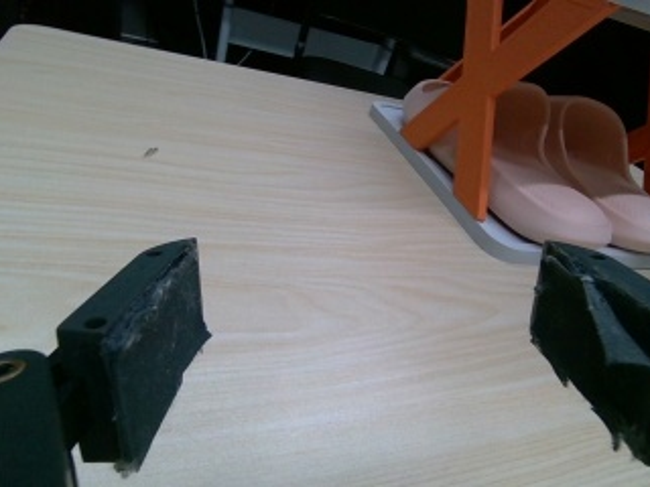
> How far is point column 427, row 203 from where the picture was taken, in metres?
~0.347m
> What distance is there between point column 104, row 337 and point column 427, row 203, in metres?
~0.308m
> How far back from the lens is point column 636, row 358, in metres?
~0.070m
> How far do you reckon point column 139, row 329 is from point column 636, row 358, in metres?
~0.080m
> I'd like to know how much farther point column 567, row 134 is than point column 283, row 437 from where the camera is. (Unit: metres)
~0.227m
